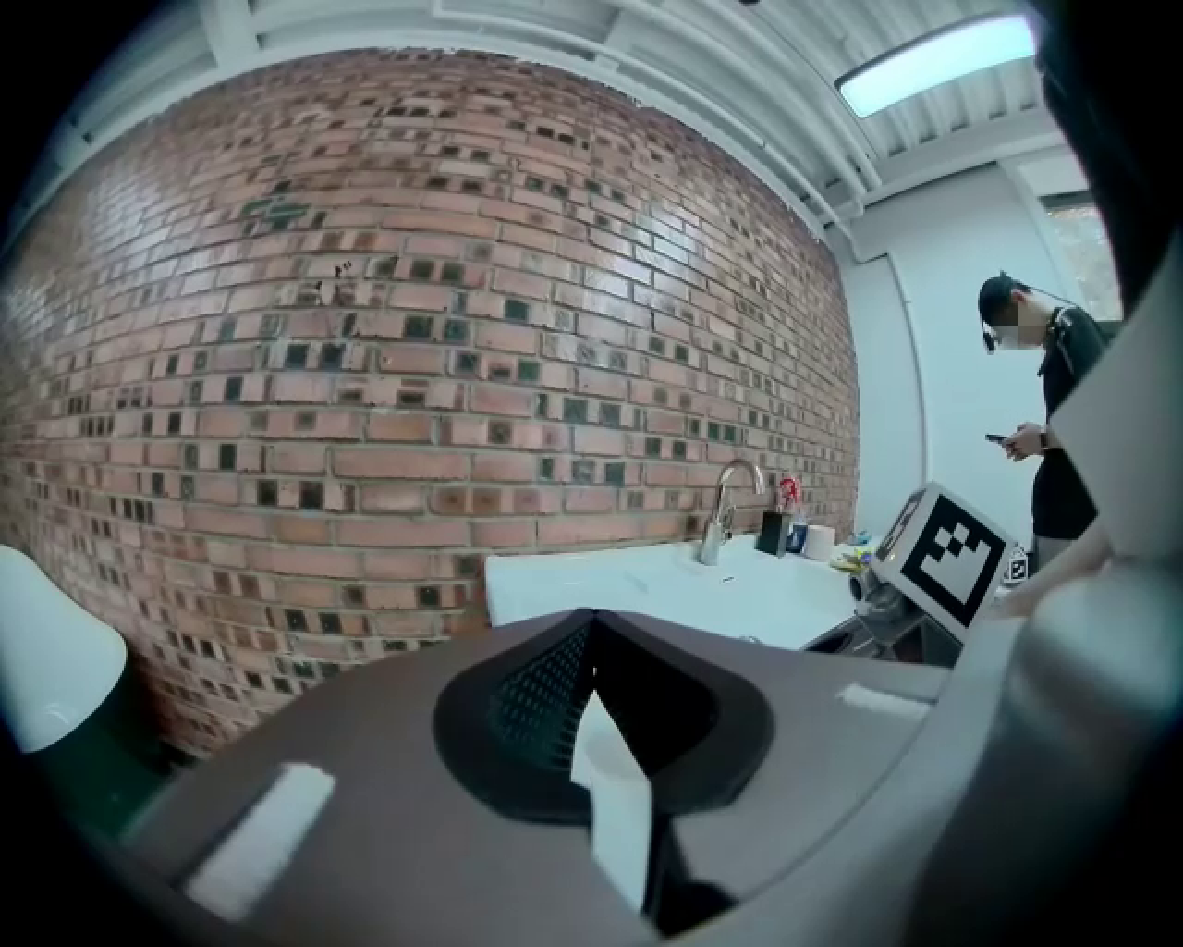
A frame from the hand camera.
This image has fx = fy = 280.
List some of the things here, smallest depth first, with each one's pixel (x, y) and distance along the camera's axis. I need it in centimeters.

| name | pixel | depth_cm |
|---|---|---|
| silver faucet | [718, 528] | 62.4 |
| white cup | [819, 539] | 68.0 |

